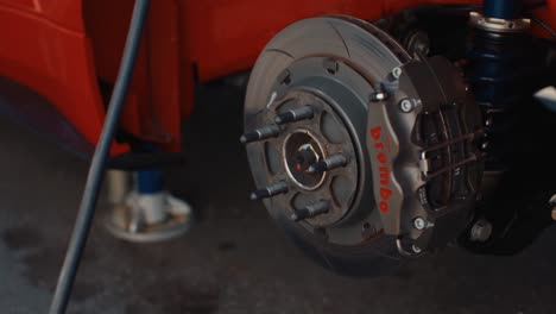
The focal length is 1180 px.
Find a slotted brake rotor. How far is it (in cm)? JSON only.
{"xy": [336, 138], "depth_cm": 153.0}
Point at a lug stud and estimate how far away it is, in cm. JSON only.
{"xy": [260, 134], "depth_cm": 157.6}
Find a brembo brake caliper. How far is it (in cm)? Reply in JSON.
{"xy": [424, 155], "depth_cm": 143.8}
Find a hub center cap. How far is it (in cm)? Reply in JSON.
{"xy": [303, 159], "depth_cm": 156.0}
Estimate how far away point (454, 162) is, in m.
1.482
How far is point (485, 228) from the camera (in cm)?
166.5
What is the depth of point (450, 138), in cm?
146.8
